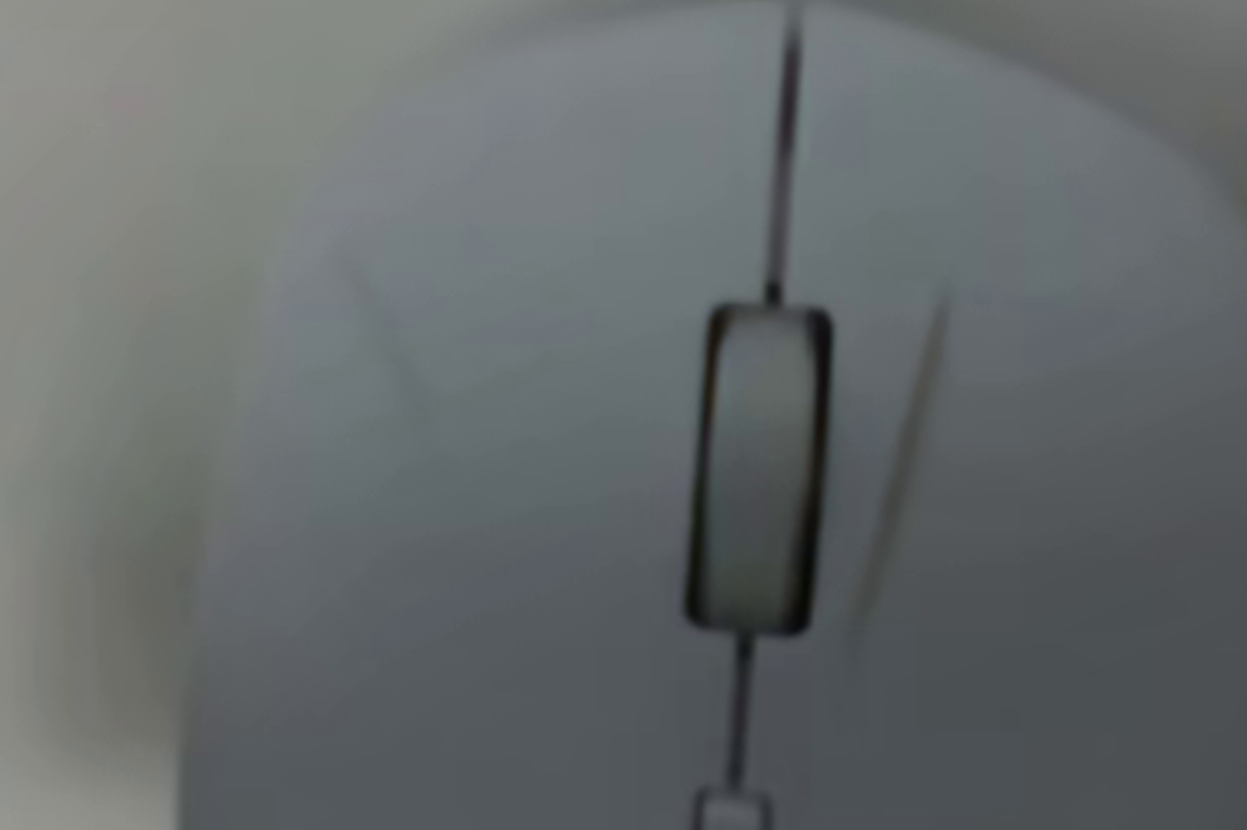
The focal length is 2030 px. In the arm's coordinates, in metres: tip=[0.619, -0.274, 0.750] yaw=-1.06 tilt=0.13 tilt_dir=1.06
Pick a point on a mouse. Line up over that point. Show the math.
Mouse: at (751, 551)
Where the gripper would land: (646, 759)
Gap right in the picture ≈ 0.005 m
Gap up in the picture ≈ 0.020 m
Picture right, in the arm's axes = (cos(yaw), sin(yaw)) = (cos(-1.06), sin(-1.06)) = (0.489, -0.872)
Picture up, in the arm's axes = (-sin(yaw), cos(yaw)) = (0.872, 0.489)
Move = gap right · picture right + gap up · picture up = 0.005 · (0.489, -0.872) + 0.020 · (0.872, 0.489) = (0.020, 0.005) m
New position = tip + move = (0.619, -0.274) + (0.020, 0.005) = (0.639, -0.269) m
Length of the move = √(0.020² + 0.005²) = 0.021 m
Lined up to begin with (within 0.02 m)? 0.021 ≥ 0.02, so no
